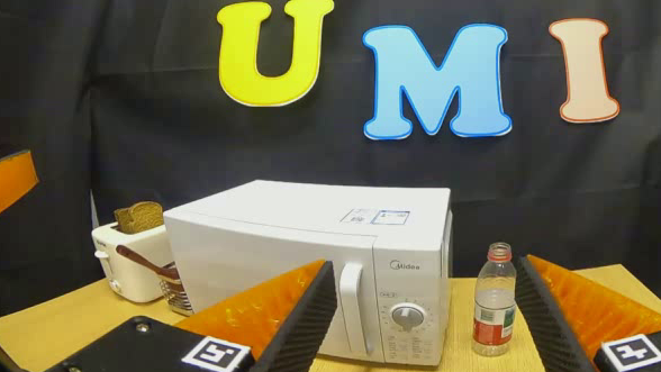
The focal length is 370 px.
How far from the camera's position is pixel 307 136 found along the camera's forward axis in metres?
0.866

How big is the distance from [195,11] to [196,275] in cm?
81.8

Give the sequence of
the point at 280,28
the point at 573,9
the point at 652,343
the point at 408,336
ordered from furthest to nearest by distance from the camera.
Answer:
1. the point at 280,28
2. the point at 573,9
3. the point at 408,336
4. the point at 652,343

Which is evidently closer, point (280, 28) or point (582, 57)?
point (582, 57)

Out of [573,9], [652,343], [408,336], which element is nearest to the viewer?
[652,343]

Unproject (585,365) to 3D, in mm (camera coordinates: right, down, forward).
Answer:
(59, 59, 66)

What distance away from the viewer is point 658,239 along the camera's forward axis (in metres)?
0.624

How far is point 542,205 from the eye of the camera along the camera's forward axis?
0.725m

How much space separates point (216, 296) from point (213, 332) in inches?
18.31

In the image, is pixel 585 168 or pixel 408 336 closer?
pixel 408 336

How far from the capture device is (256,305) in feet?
0.408

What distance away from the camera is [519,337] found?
494 mm

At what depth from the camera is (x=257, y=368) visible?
86mm

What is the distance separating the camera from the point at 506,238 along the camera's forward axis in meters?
0.768

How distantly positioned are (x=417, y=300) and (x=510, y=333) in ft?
0.630

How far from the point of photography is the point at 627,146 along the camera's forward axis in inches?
24.65

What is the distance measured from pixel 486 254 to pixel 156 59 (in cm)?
108.9

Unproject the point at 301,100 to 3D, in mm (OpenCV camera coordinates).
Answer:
(-74, -230, 853)

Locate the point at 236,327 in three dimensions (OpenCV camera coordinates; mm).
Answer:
(-33, 53, 108)

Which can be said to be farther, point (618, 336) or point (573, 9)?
point (573, 9)

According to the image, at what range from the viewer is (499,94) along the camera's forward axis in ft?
2.335

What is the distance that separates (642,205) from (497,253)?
0.556m

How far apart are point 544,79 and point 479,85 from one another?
158mm
